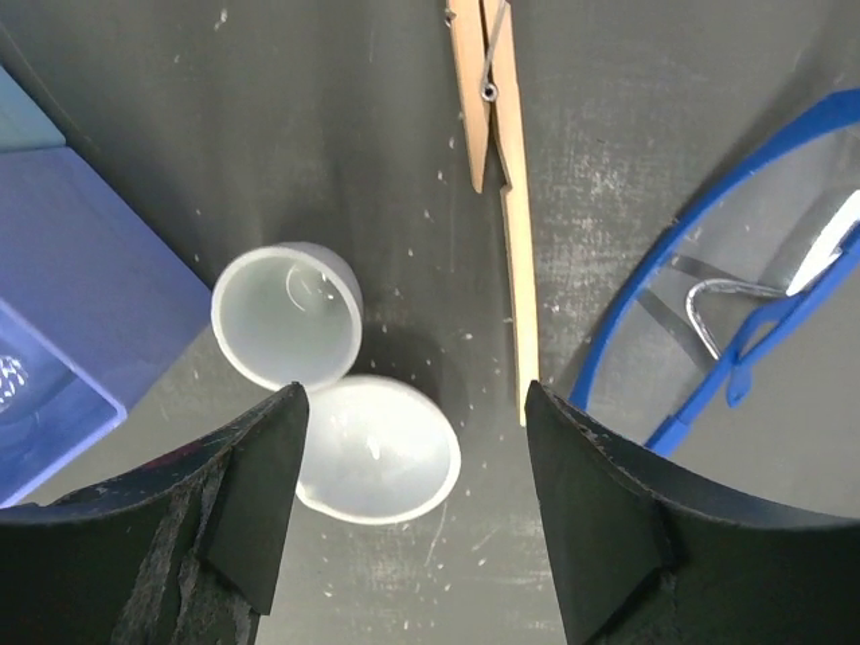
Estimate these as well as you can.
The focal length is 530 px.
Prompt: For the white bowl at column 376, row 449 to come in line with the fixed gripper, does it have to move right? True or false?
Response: True

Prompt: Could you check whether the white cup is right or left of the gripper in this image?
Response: left

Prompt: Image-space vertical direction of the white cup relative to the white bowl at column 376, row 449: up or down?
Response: up

